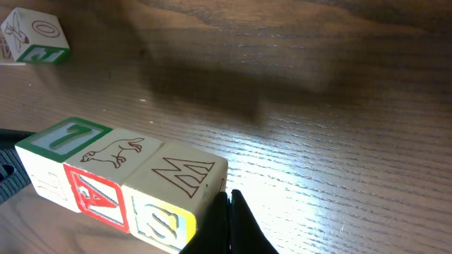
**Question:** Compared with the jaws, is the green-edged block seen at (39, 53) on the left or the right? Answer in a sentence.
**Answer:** Measured against the claw, the green-edged block seen at (39, 53) lies left.

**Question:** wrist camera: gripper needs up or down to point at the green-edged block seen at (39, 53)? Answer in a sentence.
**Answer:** In my own camera frame, to point at the green-edged block seen at (39, 53) I have to go up.

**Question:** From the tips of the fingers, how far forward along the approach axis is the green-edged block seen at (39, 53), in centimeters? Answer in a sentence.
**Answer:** Along the tool axis, the green-edged block seen at (39, 53) sits beyond the tool tip by 11.9 cm.

